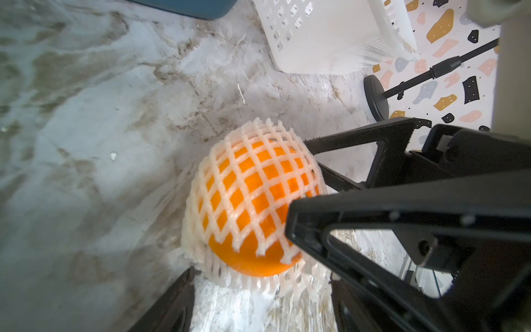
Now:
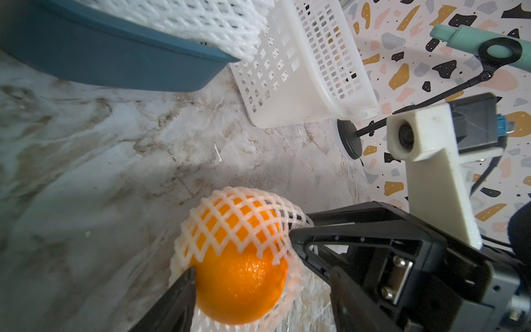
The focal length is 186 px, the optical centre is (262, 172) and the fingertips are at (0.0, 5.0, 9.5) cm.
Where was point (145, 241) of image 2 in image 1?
[171, 172]
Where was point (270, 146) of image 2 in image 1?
[295, 96]
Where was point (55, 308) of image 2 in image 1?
[87, 223]
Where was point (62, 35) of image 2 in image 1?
out of view
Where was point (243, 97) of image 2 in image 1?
[267, 35]
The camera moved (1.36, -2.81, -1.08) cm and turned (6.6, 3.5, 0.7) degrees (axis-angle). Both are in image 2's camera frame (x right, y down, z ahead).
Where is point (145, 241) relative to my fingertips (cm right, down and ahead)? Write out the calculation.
In image 1: (171, 172)
Lens distortion: small, but non-square pixels can throw off triangulation
Depth by eye ≈ 12.1 cm
Right of the camera ≈ -7.6 cm
Down from the camera ≈ 4.2 cm
Offset = (right, down, depth) - fingertips = (-7.6, 4.2, 12.1) - (0.0, 5.0, 9.5) = (-7.6, -0.8, 2.6) cm
Between the fingers? no
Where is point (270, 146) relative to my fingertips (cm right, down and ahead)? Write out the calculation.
In image 1: (295, 96)
Lens distortion: small, but non-square pixels can throw off triangulation
Depth by eye ≈ 24.4 cm
Right of the camera ≈ 1.1 cm
Down from the camera ≈ -3.1 cm
Offset = (right, down, depth) - fingertips = (1.1, -3.1, 24.4) - (0.0, 5.0, 9.5) = (1.1, -8.1, 14.9) cm
Between the fingers? no
